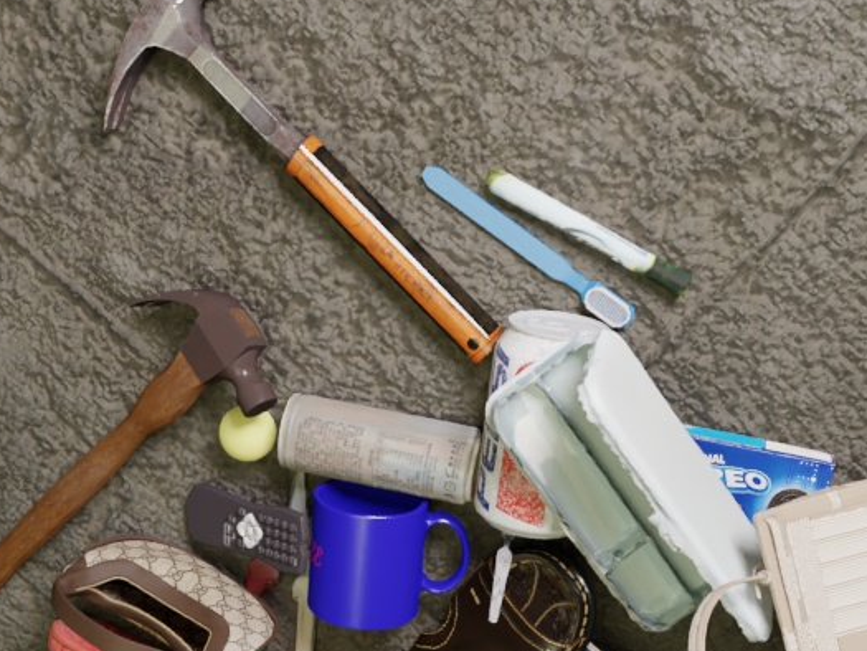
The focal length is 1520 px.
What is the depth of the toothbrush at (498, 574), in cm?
97.9
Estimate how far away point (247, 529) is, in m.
1.075
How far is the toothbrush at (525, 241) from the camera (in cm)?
98.5
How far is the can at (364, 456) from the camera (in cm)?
103.9
